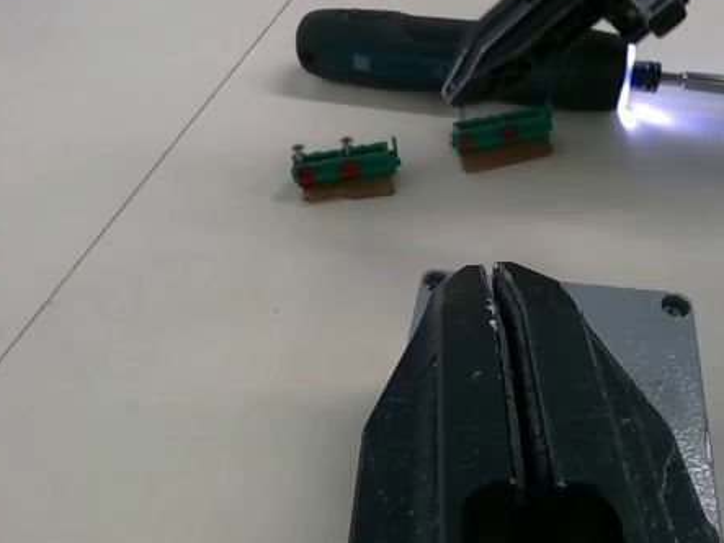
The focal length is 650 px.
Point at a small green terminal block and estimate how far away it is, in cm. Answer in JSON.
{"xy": [355, 170], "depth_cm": 29.8}
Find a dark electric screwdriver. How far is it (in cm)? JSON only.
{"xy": [391, 51], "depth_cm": 33.4}
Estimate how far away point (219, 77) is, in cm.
37.7
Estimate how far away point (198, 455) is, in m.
0.221
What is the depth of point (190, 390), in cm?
23.9
